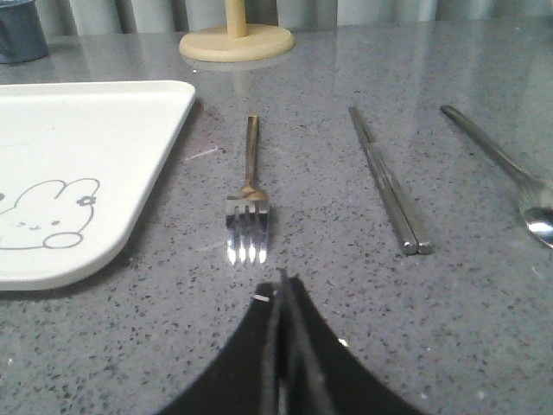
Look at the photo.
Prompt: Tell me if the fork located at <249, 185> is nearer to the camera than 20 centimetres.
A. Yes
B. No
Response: B

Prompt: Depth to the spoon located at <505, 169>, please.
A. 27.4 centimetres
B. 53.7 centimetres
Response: A

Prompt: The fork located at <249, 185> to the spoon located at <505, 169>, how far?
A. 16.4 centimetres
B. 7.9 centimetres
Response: A

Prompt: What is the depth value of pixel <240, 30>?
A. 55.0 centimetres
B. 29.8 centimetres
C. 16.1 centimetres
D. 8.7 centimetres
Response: A

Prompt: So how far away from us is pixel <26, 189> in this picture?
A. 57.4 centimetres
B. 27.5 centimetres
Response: B

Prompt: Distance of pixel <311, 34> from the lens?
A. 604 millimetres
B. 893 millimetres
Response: A

